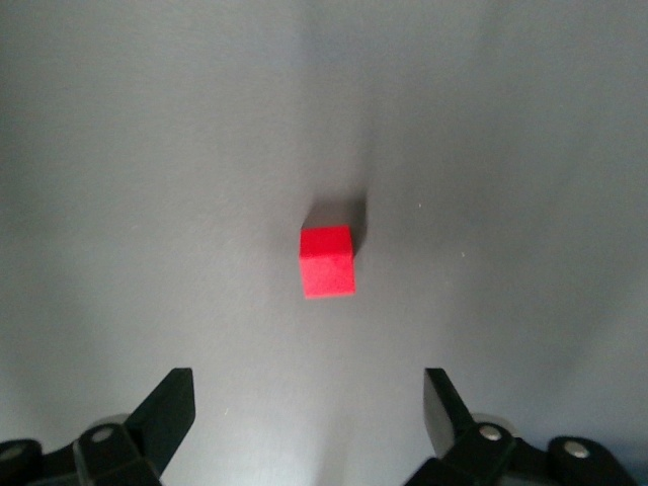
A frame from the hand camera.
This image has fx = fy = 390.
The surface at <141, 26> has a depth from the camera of 8 inches.
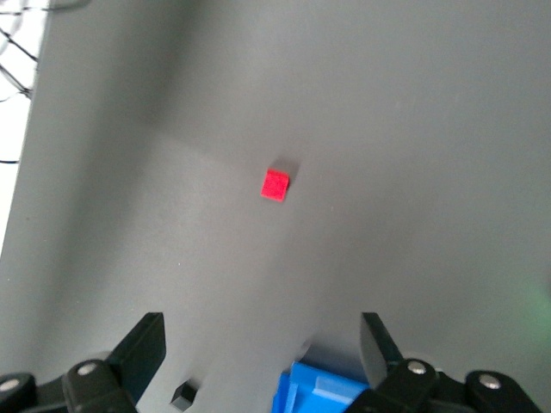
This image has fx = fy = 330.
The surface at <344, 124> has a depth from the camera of 20 inches.
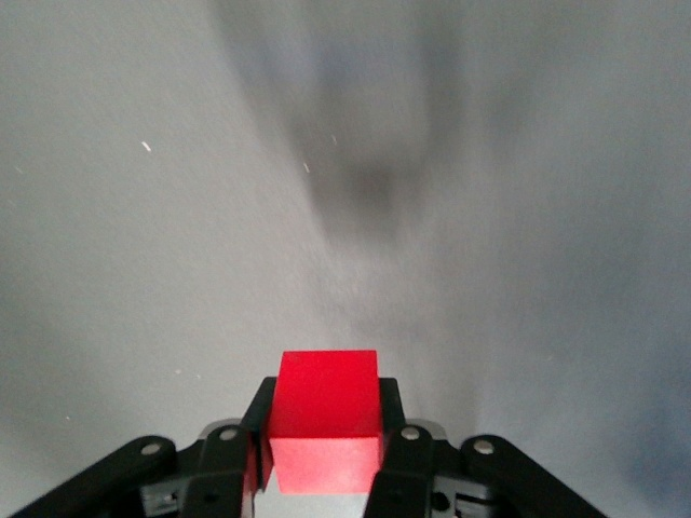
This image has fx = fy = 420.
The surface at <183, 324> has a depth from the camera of 9 inches.
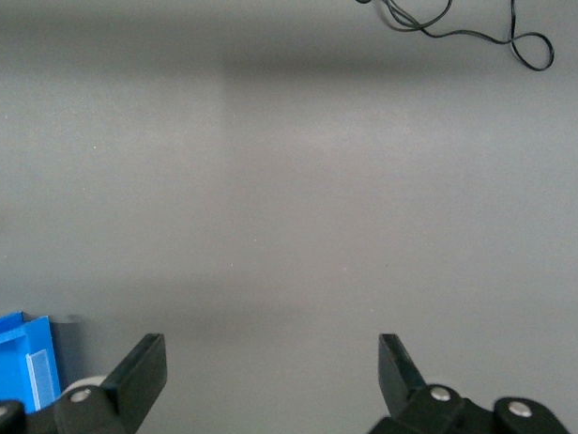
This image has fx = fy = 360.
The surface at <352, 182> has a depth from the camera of 23 inches.
